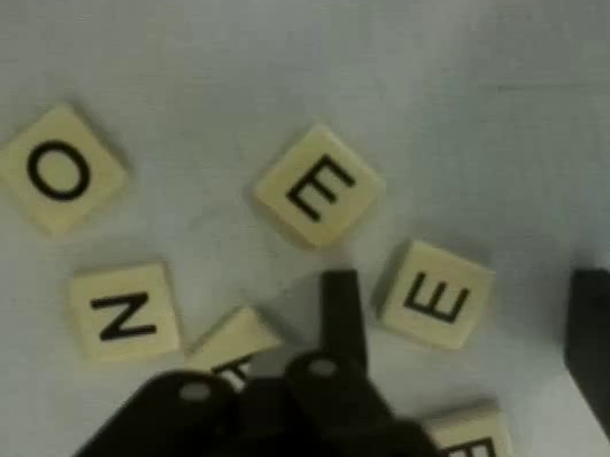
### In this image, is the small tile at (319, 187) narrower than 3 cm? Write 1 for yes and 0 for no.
1

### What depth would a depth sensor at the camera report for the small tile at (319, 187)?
Roughly 15.9 cm.

